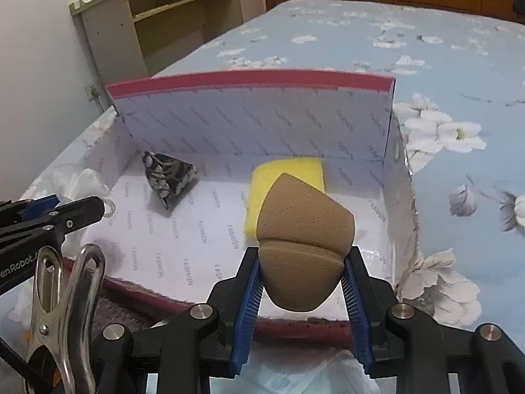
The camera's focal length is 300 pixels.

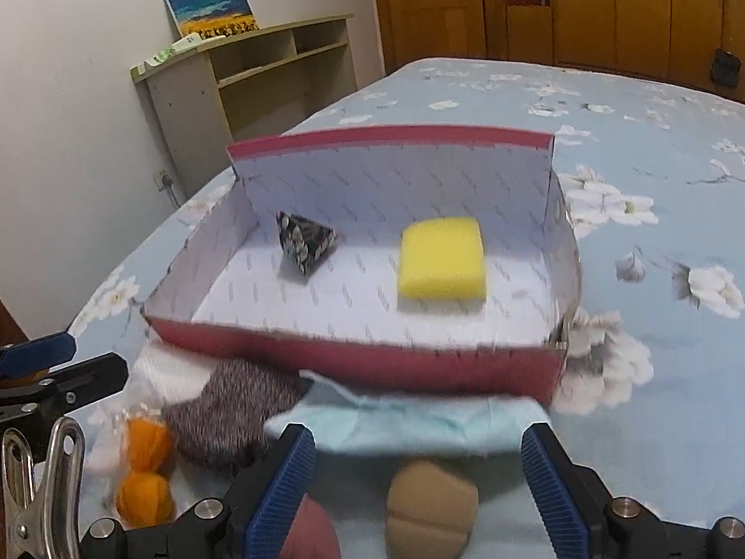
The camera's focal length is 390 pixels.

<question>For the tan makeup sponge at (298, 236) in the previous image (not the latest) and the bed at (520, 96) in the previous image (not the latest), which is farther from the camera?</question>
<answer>The bed.</answer>
